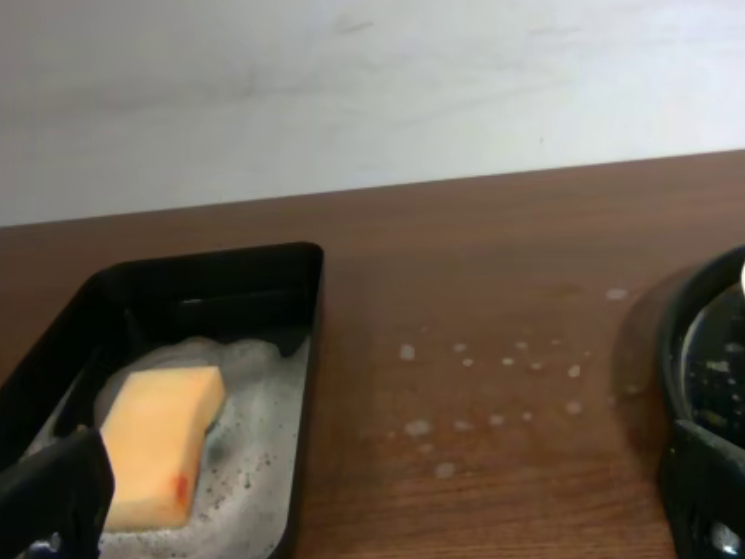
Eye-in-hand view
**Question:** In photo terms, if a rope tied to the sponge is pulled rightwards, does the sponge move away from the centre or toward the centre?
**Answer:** Toward the centre

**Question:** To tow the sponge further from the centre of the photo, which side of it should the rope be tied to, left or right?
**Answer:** Left

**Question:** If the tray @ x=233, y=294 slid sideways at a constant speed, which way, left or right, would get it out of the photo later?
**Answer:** Right

